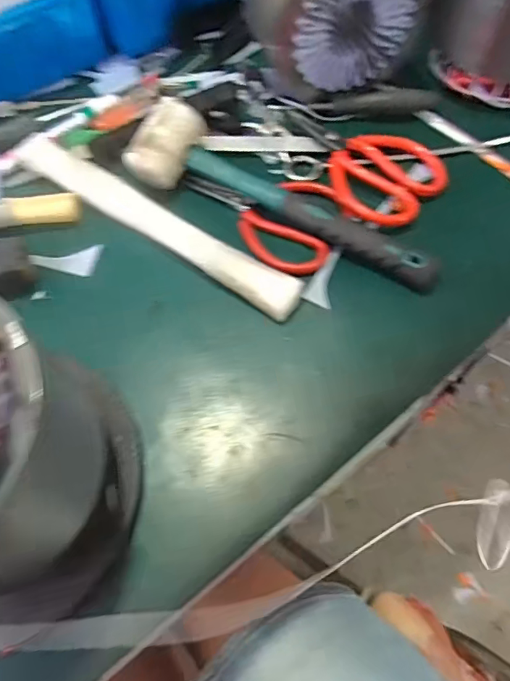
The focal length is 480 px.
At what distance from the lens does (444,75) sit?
0.493m

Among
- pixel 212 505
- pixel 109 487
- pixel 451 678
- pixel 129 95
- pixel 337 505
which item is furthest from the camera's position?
pixel 337 505

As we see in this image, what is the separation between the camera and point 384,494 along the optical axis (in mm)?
1021

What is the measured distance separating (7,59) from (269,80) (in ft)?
0.893

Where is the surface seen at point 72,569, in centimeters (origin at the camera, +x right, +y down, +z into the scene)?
(-10.9, 13.7, 29.1)

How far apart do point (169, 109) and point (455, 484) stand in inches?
41.78

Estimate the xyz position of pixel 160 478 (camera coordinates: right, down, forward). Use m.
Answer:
(-0.068, 0.099, 0.347)

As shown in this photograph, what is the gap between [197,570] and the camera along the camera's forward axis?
1.140 ft

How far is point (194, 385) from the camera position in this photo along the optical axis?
1.238 ft

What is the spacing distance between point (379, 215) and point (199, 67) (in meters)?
0.281

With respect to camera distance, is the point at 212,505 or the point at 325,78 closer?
the point at 212,505

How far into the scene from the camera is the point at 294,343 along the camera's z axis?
0.393 meters

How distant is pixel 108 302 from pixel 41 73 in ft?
1.002

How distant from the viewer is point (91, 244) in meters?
0.433

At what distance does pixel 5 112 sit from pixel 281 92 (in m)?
0.291

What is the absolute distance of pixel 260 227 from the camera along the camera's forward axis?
428 mm

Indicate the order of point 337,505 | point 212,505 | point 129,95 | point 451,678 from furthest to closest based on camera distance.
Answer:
1. point 337,505
2. point 129,95
3. point 451,678
4. point 212,505

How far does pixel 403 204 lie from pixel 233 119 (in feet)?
0.630

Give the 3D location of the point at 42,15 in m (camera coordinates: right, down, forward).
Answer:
(-0.212, -0.324, 0.483)

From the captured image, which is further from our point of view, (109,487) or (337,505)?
(337,505)

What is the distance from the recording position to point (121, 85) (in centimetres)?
52.3

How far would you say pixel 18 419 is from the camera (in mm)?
214

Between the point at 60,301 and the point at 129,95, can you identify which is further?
the point at 129,95
